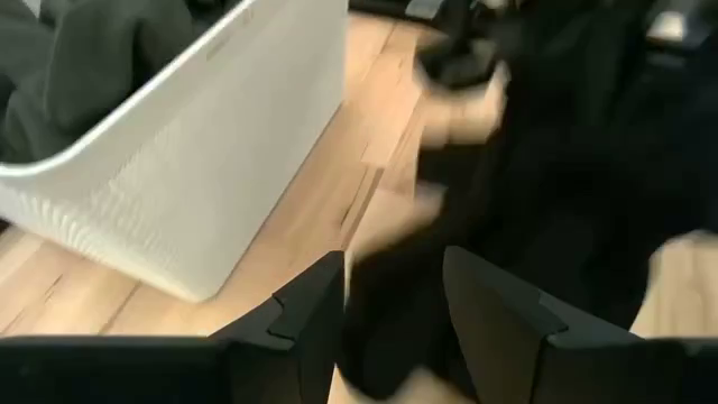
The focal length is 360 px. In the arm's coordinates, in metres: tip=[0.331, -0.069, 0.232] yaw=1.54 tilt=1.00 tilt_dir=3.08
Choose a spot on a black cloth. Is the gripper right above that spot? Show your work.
Black cloth: at (81, 56)
Where the gripper would land: (361, 403)
Error right in the picture ≈ -0.181 m
Error up in the picture ≈ 0.154 m
Picture right, in the arm's axes = (cos(yaw), sin(yaw)) = (cos(1.54), sin(1.54)) = (0.031, 1.000)
Picture up, in the arm's axes = (-sin(yaw), cos(yaw)) = (-1.000, 0.031)
Move = error right × picture right + error up × picture up = -0.181 × (0.031, 1.000) + 0.154 × (-1.000, 0.031) = (-0.160, -0.176) m
Goal = tip + move = (0.331, -0.069) + (-0.160, -0.176) = (0.171, -0.245) m
Length of the move = √((-0.160)² + (-0.176)²) = 0.238 m
Lined up (within 0.02 m)? 0.238 ≥ 0.02, so no
